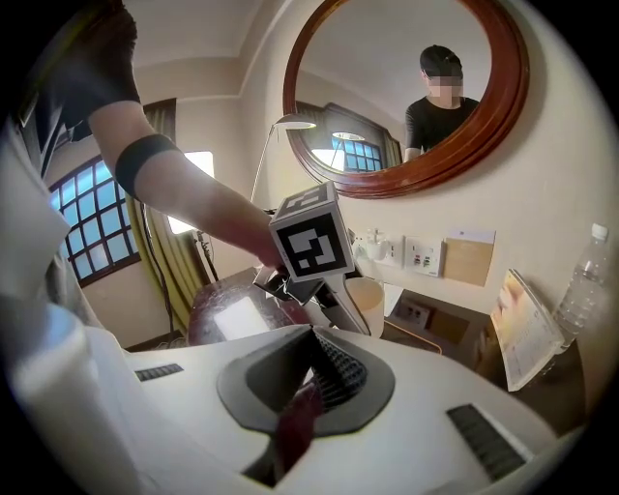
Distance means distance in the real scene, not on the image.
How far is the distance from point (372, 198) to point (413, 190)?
10.6 centimetres

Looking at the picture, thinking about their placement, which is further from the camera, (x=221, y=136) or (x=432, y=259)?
(x=221, y=136)

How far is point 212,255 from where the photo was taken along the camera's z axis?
0.817 meters

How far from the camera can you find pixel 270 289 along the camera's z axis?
0.199 metres

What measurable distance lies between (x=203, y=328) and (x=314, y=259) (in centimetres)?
43.0

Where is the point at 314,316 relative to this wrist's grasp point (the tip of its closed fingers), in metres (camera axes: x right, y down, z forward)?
(0.015, 0.107, 0.225)

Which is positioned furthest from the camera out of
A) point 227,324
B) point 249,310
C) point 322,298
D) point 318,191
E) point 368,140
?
point 249,310

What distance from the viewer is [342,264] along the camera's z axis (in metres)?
0.126

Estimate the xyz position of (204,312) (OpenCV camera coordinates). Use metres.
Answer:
(-0.358, 0.211, 0.402)

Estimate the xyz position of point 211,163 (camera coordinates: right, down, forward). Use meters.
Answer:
(-0.529, -0.454, 0.614)

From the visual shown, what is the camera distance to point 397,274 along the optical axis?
1.204 ft

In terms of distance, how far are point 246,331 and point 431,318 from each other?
1.389 ft

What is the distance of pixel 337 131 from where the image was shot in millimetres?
371

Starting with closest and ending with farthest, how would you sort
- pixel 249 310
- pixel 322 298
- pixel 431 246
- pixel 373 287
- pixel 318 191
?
pixel 318 191, pixel 322 298, pixel 373 287, pixel 431 246, pixel 249 310

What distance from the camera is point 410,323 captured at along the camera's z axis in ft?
0.805

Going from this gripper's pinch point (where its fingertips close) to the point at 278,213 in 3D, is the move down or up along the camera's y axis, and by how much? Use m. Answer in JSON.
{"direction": "up", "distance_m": 0.087}

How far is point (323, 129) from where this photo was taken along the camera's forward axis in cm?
41.1

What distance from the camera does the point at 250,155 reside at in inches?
36.66

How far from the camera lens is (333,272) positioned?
0.131m

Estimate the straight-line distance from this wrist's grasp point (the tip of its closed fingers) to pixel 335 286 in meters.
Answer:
0.054

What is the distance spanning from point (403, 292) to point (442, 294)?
0.319 ft

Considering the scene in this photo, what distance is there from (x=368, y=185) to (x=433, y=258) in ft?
0.778

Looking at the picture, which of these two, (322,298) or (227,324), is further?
(227,324)

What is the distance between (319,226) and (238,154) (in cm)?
115.6

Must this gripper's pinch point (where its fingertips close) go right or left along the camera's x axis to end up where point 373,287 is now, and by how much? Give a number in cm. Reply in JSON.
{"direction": "right", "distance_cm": 11.1}

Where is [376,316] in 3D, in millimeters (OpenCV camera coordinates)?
(93, 96, 189)

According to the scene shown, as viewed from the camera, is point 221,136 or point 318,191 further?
point 221,136
